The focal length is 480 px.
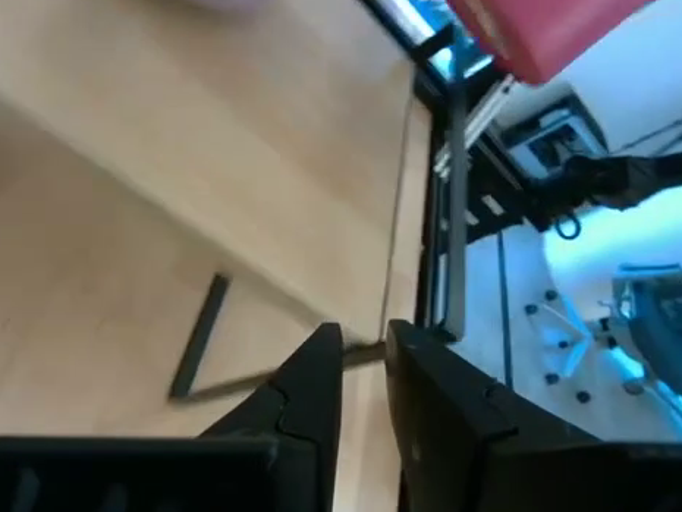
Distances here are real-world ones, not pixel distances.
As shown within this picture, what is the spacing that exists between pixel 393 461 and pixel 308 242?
10.55 inches

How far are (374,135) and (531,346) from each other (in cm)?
276.4

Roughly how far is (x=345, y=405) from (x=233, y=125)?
25.4 cm

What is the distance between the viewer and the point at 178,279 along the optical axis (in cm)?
28.8

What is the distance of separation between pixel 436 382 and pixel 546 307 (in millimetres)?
3289

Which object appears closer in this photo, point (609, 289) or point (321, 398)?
point (321, 398)

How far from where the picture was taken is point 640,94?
3.026m

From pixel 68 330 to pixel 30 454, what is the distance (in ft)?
0.755

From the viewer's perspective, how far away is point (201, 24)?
0.549 feet

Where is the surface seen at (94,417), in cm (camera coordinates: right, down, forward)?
(-12.3, 8.0, 22.6)

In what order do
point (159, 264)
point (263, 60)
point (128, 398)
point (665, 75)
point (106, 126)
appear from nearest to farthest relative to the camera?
point (106, 126)
point (263, 60)
point (128, 398)
point (159, 264)
point (665, 75)

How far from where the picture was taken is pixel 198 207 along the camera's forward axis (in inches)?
5.43

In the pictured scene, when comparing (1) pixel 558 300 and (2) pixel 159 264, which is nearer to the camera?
(2) pixel 159 264

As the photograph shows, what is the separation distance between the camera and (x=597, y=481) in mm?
37

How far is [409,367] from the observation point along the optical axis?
8.1 centimetres

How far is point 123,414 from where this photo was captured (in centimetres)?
23.7

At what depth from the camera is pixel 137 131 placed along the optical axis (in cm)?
13.1

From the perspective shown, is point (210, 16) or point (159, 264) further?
point (159, 264)

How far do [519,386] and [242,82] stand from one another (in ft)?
8.408

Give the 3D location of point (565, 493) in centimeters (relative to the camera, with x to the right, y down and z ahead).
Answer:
(1.9, 2.0, 4.1)

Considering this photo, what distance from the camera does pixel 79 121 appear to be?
119mm

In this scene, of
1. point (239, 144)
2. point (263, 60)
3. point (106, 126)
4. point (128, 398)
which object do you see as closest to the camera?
point (106, 126)

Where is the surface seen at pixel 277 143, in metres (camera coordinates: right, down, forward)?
(-0.024, -0.042, 0.175)
